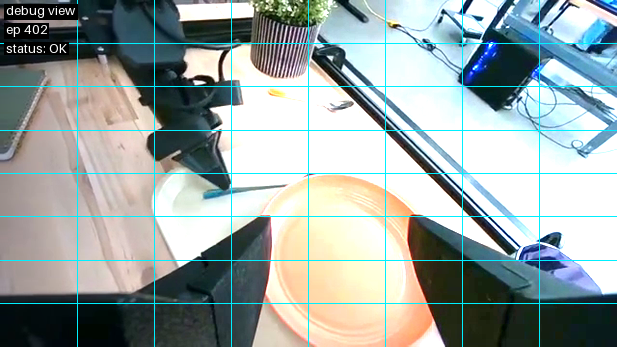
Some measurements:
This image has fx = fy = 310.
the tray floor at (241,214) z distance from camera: 17.7 inches.
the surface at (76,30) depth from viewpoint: 24.1 inches.
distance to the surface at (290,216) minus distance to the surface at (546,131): -100.2 inches.
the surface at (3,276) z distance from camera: 13.1 inches.
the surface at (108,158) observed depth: 18.1 inches.
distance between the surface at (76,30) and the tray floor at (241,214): 20.7 inches.
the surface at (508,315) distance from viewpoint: 2.3 inches.
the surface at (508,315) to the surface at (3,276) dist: 18.4 inches.
